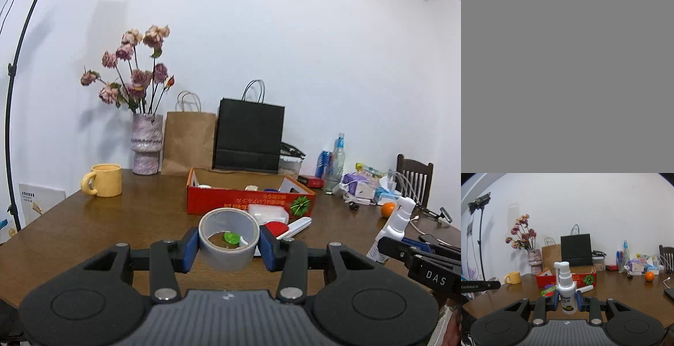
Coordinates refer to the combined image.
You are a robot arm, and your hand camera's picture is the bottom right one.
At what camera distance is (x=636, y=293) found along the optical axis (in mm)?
340

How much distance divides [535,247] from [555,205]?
48.6 centimetres

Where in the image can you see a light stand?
[480, 242]

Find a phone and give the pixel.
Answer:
(670,293)

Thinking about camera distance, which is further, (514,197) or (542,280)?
(514,197)

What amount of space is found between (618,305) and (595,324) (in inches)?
1.48

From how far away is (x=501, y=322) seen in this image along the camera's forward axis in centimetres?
4.6

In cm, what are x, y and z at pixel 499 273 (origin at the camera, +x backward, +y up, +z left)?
(-115.1, -6.5, 96.5)

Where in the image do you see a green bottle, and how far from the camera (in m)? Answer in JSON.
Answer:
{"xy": [548, 290], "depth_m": 0.421}

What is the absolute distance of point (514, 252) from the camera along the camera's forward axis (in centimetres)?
104.4

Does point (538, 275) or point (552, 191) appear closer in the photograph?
point (538, 275)

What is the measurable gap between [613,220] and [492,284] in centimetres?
100.1

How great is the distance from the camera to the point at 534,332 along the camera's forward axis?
45 millimetres

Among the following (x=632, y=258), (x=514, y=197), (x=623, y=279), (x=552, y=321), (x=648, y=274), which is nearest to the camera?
(x=552, y=321)

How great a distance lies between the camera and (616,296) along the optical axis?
35.4 cm

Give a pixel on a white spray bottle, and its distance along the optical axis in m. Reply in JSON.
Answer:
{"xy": [567, 289], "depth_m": 0.119}

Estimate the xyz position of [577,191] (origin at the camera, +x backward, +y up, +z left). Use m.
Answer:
(-0.790, 0.800, -0.104)

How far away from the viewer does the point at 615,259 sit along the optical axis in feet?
2.835

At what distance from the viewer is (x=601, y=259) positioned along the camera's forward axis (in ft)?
2.563

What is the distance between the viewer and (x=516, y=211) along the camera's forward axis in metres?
0.944

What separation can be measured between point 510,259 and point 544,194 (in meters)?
0.871
